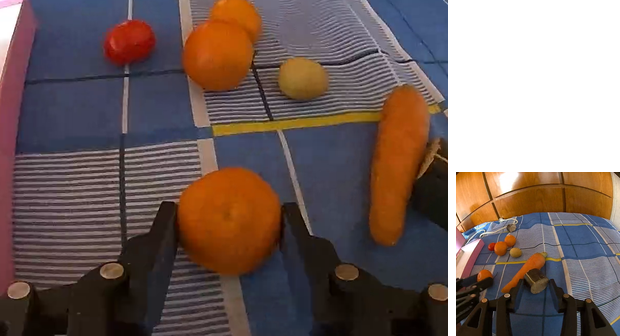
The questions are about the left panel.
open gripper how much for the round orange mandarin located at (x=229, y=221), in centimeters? 3.7 centimeters
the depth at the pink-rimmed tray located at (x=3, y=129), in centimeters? 12.3 centimeters
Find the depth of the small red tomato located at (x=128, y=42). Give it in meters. 0.170 meters
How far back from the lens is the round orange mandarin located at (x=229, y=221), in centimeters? 10.3 centimeters
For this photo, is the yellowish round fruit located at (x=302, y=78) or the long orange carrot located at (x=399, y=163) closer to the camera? the long orange carrot
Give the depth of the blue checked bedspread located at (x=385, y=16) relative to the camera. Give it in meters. 0.247 meters
